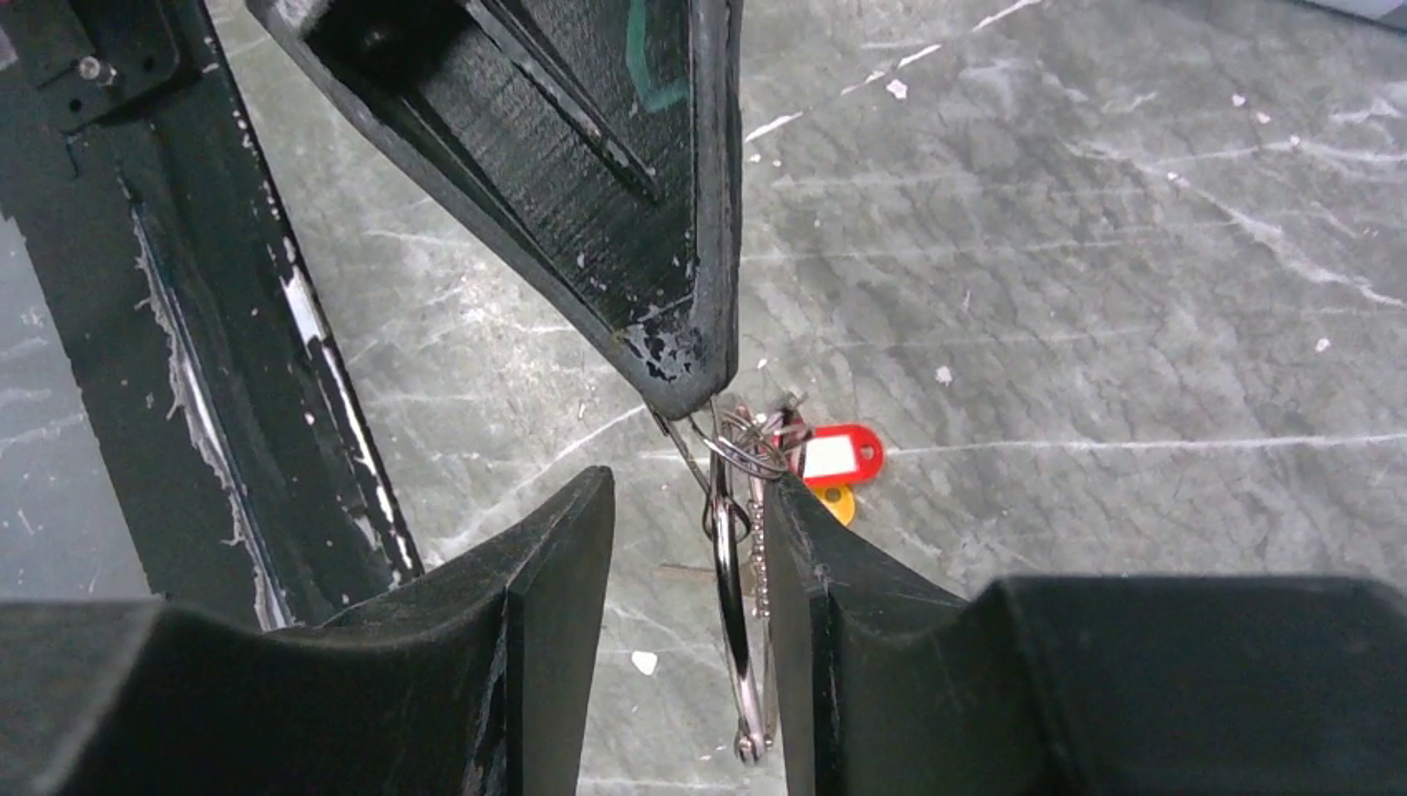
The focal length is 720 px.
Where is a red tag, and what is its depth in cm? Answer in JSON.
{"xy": [842, 448], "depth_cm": 26.9}
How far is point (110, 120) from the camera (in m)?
0.322
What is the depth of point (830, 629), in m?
0.068
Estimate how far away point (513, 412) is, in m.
0.294
